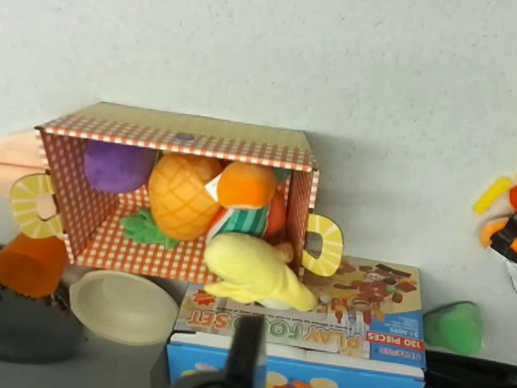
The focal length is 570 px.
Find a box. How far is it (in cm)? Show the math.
Location: (345, 347)
Endpoints: (189, 285), (422, 370)
Span in the image = √((422 - 189)² + (370 - 285)²) = 248 px
Real span ≈ 27.7 cm
Distance from the camera = focal length × real span / span in the image = 570 × 27.7 / 248 = 63.7 cm
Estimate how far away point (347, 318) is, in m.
0.651
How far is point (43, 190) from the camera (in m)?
0.573
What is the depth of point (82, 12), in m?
0.550
